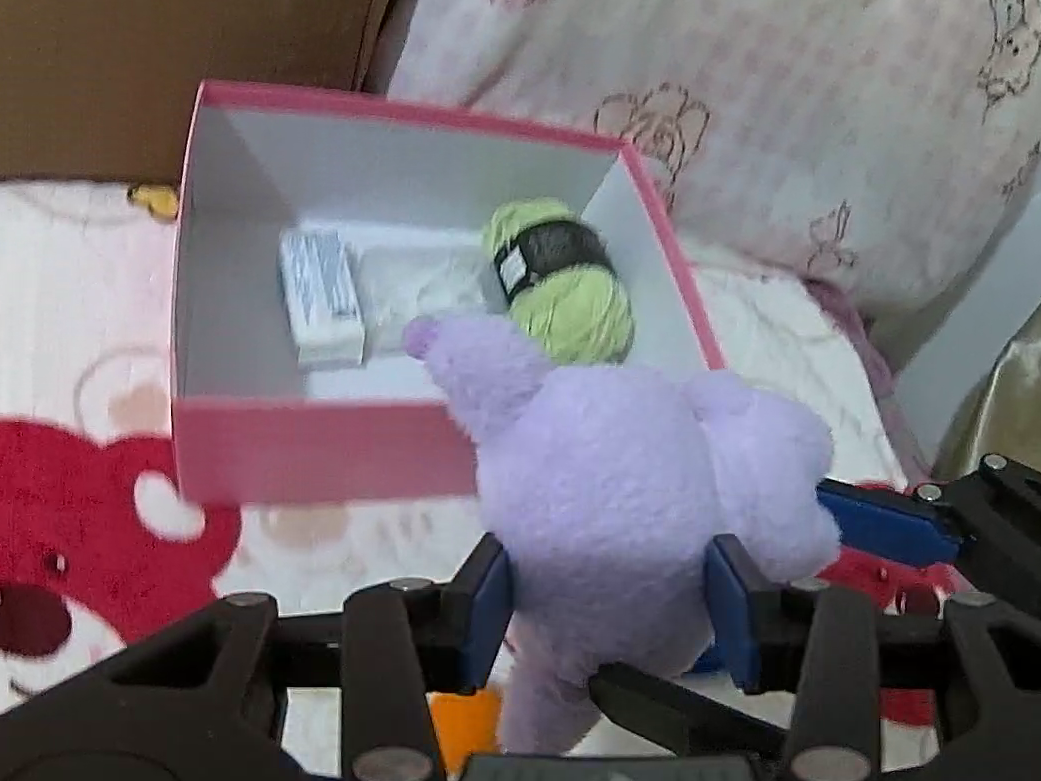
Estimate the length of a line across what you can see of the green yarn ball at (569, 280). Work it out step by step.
Physical size ≈ 7.3 cm
Edge pixels: (506, 303), (613, 265)
Size in the image = √((613 − 506)² + (303 − 265)²) = 114 px
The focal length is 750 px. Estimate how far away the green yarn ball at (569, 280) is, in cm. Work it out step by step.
Distance from the camera = focal length × physical size / size in the image = 750 × 7.3 / 114 = 48.0 cm
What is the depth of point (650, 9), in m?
0.465
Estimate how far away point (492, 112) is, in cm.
48.8
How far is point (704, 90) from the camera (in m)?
0.533
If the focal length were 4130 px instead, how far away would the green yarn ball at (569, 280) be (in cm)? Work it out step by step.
Distance from the camera = focal length × physical size / size in the image = 4130 × 7.3 / 114 = 264.5 cm
